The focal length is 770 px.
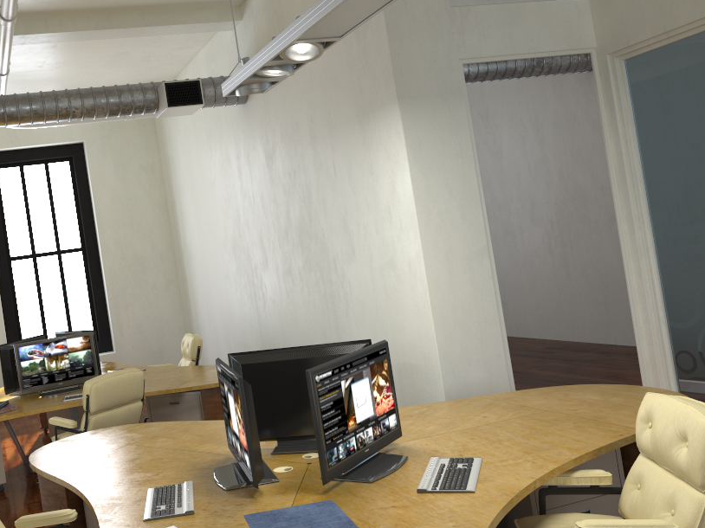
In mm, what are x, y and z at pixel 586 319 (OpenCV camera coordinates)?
(3032, 737, 11271)

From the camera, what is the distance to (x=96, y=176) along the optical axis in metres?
11.3

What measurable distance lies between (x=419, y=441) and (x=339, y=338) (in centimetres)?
292

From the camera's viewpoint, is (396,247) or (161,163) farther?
(161,163)

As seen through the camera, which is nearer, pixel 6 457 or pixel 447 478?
pixel 447 478

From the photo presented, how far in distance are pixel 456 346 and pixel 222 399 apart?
7.12ft

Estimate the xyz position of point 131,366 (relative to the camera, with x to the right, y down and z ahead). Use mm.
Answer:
(-2533, 1204, 8651)

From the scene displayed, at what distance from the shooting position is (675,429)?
3315 mm

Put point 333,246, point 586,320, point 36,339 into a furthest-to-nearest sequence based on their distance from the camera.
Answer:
point 586,320 → point 36,339 → point 333,246

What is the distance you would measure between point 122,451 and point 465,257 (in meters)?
2.81

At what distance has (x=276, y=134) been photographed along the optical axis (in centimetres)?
765

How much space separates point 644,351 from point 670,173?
4.52 ft

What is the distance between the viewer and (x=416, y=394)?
607 centimetres

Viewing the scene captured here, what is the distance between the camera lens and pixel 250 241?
8.73m

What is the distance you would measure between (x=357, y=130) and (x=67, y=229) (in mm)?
14406

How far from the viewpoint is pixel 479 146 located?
12626 mm

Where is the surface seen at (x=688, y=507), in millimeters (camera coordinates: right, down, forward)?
(1181, 882, 3163)

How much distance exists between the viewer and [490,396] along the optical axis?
513cm

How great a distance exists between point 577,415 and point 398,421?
97 cm

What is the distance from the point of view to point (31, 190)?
18.1 meters

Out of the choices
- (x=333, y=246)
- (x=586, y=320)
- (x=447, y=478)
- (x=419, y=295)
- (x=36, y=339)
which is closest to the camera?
(x=447, y=478)

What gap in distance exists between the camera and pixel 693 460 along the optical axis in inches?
125
